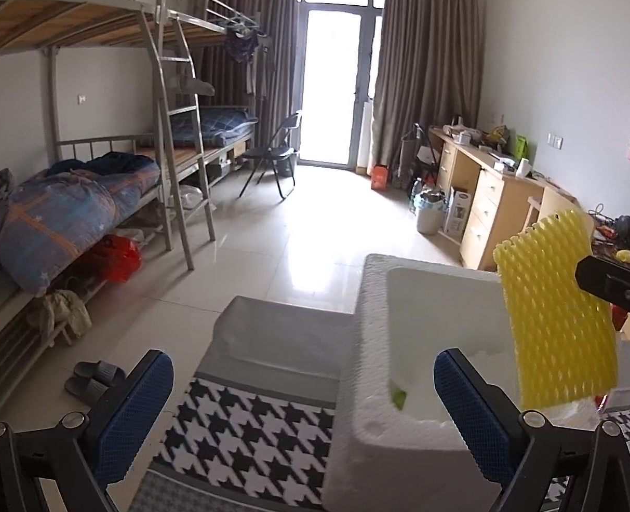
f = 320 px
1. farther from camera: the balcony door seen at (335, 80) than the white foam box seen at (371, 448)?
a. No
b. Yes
b
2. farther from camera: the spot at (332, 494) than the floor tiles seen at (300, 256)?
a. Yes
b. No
b
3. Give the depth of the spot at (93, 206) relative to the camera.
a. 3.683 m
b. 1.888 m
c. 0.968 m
c
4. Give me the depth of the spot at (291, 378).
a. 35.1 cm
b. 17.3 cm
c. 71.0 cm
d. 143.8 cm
a
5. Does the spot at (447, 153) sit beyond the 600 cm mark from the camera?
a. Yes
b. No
b
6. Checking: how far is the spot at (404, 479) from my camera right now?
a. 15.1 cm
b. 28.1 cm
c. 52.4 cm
a
